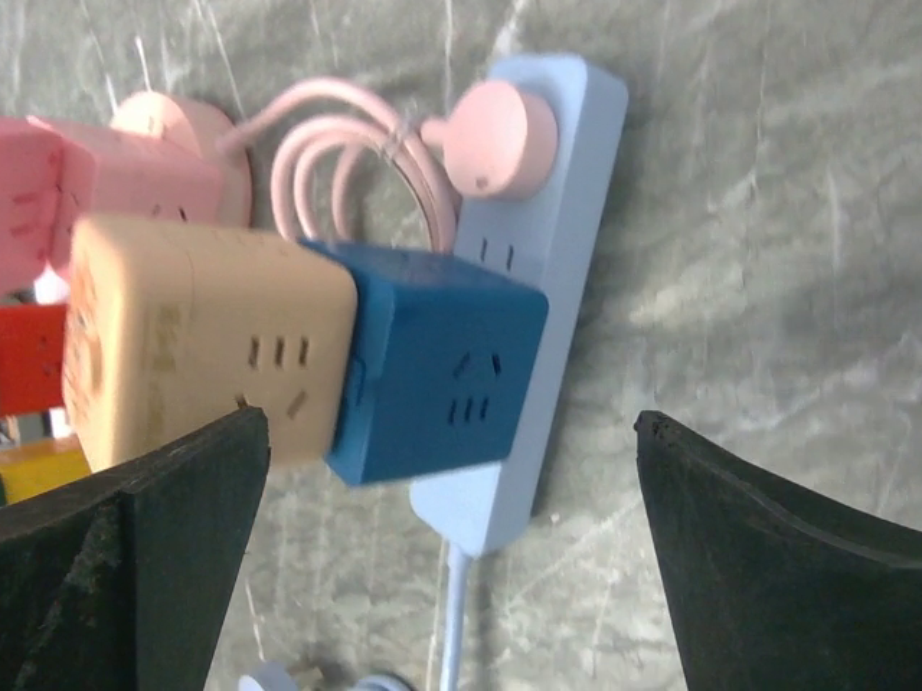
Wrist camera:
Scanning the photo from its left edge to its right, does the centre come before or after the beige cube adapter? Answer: after
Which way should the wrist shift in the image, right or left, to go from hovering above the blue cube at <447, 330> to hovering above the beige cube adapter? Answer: left
